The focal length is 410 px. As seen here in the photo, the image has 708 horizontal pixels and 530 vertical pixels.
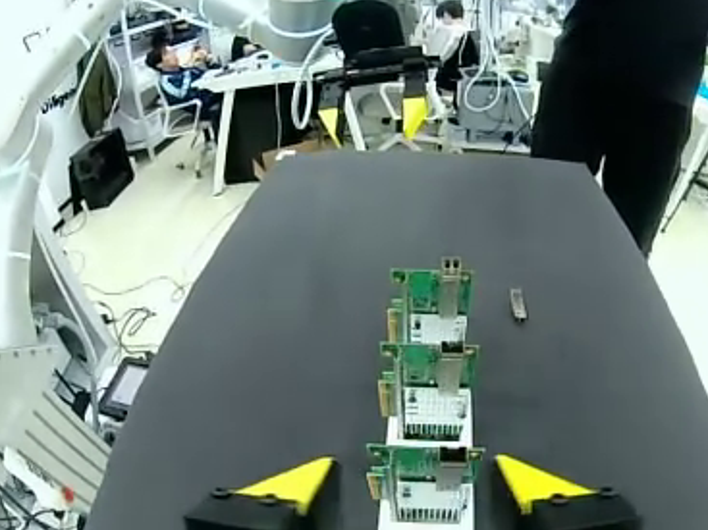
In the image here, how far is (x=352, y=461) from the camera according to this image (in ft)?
1.12

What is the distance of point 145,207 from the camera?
2668 mm

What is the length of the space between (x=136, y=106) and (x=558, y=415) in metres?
3.98

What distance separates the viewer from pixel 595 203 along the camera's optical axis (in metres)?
0.63

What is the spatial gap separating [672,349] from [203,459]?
0.54 m

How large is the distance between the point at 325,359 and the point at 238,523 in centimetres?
36.7

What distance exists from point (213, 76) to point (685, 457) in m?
2.67

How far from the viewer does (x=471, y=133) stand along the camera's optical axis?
2609 millimetres

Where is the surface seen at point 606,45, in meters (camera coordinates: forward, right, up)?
(0.716, 0.546, 0.543)

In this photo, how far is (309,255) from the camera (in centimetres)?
59.6

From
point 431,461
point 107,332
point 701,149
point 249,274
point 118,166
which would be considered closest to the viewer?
point 431,461

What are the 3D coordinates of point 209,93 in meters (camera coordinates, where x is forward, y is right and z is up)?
(2.477, -1.011, 1.169)

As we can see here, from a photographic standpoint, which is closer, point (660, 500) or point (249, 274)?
point (660, 500)

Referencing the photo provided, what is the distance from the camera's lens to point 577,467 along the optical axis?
11.58 inches

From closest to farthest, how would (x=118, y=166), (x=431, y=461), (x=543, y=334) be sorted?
(x=431, y=461) < (x=543, y=334) < (x=118, y=166)

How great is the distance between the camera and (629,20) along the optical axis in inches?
25.13

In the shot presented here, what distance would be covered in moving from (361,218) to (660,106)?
0.76 meters

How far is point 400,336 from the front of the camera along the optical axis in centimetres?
35.0

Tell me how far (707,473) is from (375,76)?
1.770 ft

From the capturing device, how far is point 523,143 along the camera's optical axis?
253.1 centimetres

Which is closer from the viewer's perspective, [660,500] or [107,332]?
[660,500]

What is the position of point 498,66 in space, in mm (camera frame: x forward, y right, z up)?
(2419, 906, 1386)

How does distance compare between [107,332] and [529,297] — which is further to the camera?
[107,332]
